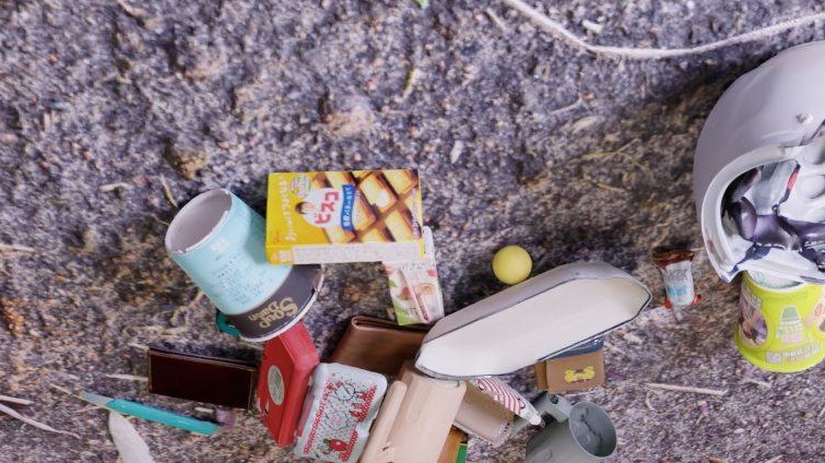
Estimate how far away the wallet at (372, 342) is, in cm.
116.9
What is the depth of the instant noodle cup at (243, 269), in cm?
94.4
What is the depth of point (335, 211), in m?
0.897
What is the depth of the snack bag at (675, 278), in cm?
110.6
